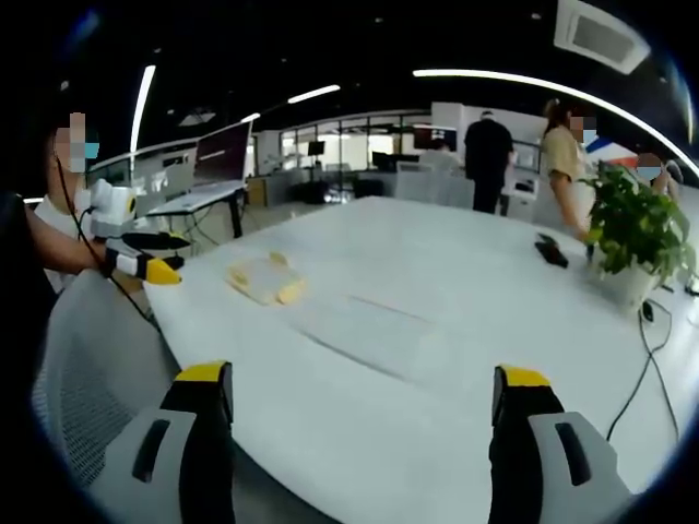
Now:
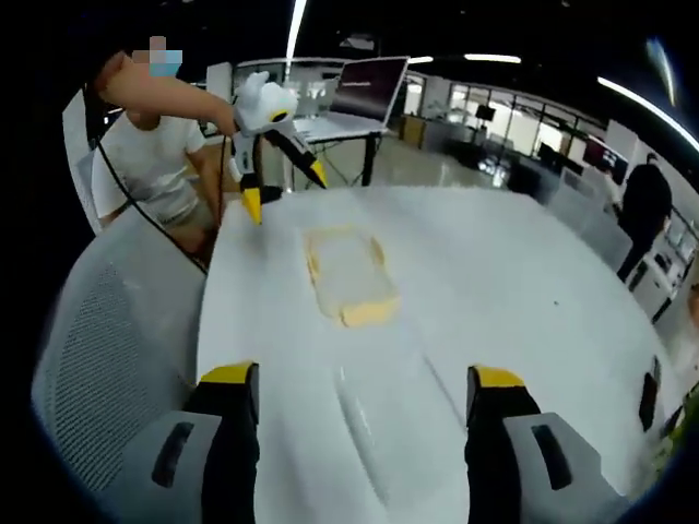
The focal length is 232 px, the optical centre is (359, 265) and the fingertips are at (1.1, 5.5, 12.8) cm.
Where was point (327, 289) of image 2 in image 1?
[257, 292]
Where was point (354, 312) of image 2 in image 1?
[286, 292]
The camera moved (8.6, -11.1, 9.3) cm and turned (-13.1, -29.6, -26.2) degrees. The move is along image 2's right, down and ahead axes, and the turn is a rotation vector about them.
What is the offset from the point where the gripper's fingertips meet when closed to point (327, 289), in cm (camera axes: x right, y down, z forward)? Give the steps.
Match in image 1: (257, 292)
Lens distortion: small
Without the rotation = (257, 292) rotated by (13.1, 29.6, 26.2) degrees = (389, 221)
Shift in y = 221 − 289 = -68 px
Pixels from centre = 221 − 265 = -44 px
Depth = (focal length × move down − pixels from centre × move ahead) / shift = (232 × (-11.1) − (-44) × 9.3) / (-68) = (-2575.2 − (-409.2)) / (-68) = -2166 / (-68) = 31.9 cm
Right of the camera = (x − centre x) × depth / focal length = (327 − 359) × 31.9 / 232 = -4.4 cm
Down from the camera = (y − centre y) × depth / focal length = (289 − 265) × 31.9 / 232 = 3.3 cm
From the fingertips = (right, down, depth) − fingertips = (-4.4, 3.3, 31.9) − (1.1, 5.5, 12.8) = (-5.5, -2.2, 19.1) cm
Between the fingers? no
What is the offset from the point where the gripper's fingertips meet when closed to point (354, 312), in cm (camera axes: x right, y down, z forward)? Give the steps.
Match in image 1: (286, 292)
Lens distortion: small
Without the rotation = (286, 292) rotated by (13.1, 29.6, 26.2) degrees = (413, 232)
Shift in y = 232 − 312 = -80 px
Pixels from centre = 232 − 265 = -33 px
Depth = (focal length × move down − pixels from centre × move ahead) / shift = (232 × (-11.1) − (-33) × 9.3) / (-80) = (-2575.2 − (-306.9)) / (-80) = -2268.3 / (-80) = 28.4 cm
Right of the camera = (x − centre x) × depth / focal length = (354 − 359) × 28.4 / 232 = -0.6 cm
Down from the camera = (y − centre y) × depth / focal length = (312 − 265) × 28.4 / 232 = 5.8 cm
From the fingertips = (right, down, depth) − fingertips = (-0.6, 5.8, 28.4) − (1.1, 5.5, 12.8) = (-1.7, 0.3, 15.6) cm
Between the fingers? no
